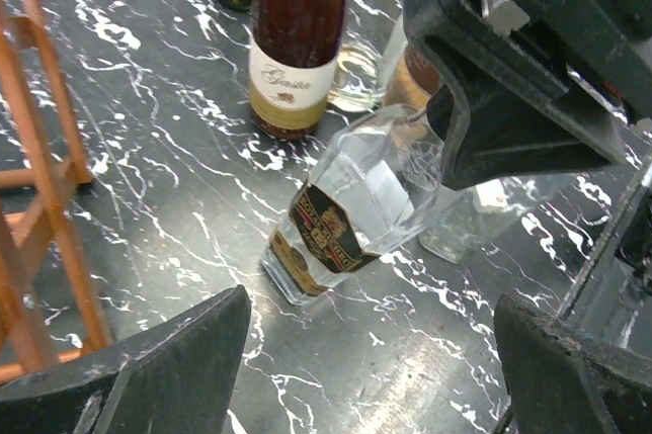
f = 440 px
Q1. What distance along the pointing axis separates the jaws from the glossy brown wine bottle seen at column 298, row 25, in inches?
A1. Looks like 9.7 inches.

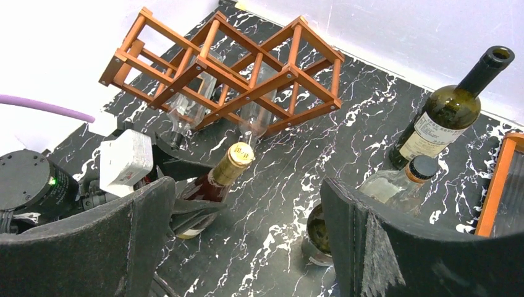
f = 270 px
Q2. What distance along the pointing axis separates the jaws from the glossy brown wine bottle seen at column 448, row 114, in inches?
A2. Looks like 8.4 inches.

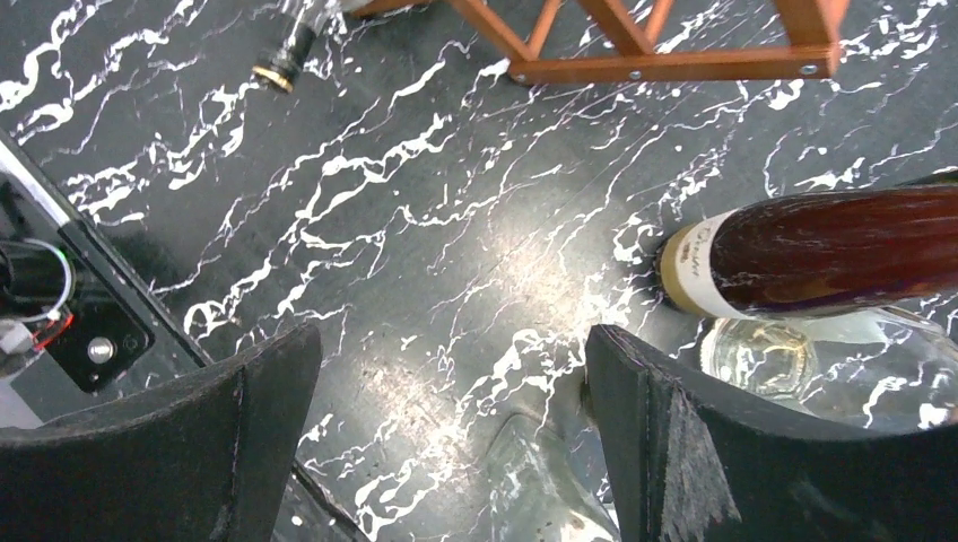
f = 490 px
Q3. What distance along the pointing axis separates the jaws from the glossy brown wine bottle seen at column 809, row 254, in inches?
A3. Looks like 3.0 inches.

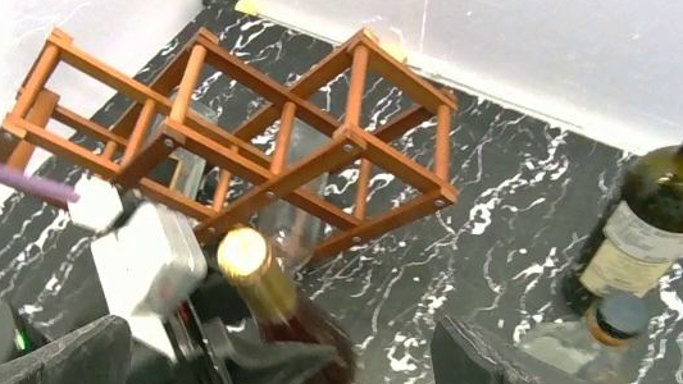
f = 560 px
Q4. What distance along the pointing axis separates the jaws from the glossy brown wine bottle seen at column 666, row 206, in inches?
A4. Looks like 8.7 inches.

